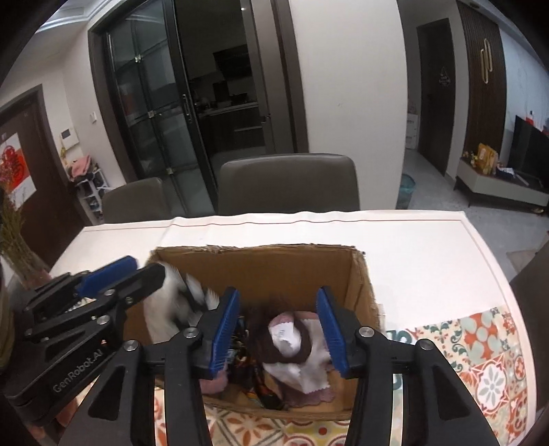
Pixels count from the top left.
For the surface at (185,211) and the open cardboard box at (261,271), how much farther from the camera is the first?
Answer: approximately 154.6cm
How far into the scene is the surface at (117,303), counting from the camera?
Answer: approximately 8.6cm
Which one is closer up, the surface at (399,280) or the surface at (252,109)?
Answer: the surface at (399,280)
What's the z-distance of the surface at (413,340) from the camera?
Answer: approximately 23.3cm
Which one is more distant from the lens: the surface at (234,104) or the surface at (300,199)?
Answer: the surface at (234,104)
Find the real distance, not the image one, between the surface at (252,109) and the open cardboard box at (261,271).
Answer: approximately 318.4cm
